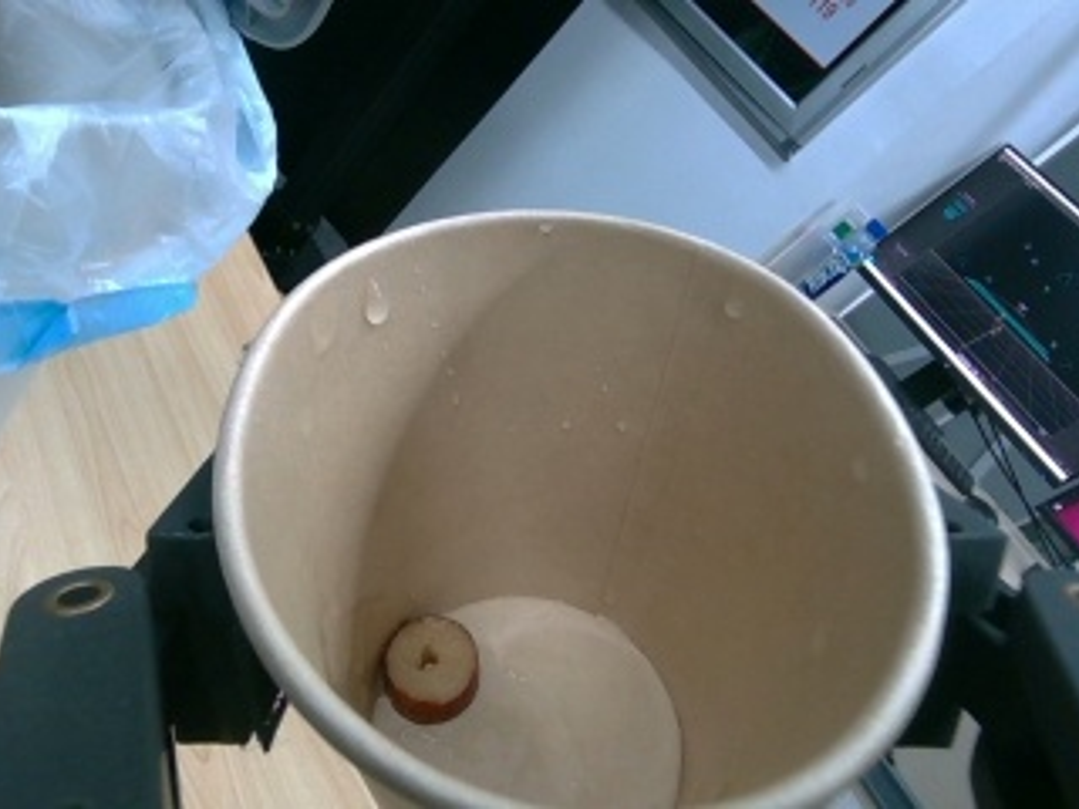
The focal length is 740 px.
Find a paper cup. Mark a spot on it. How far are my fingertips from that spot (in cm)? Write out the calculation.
Where the fingertips would meet: pixel (528, 447), depth ~ 11.2 cm
Paper cup: pixel (585, 507), depth ~ 13.6 cm
Forward = object depth - fingertip depth = 13.6 - 11.2 = 2.4 cm
Right of the fingertips ~ 1.2 cm
Down from the fingertips ~ 1.3 cm
Total distance = sqrt(forward**2 + right**2 + down**2) = sqrt(2.4**2 + 1.2**2 + 1.3**2) = 3.0 cm
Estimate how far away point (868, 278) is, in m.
1.614
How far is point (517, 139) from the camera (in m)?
1.655
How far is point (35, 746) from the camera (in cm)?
5.0
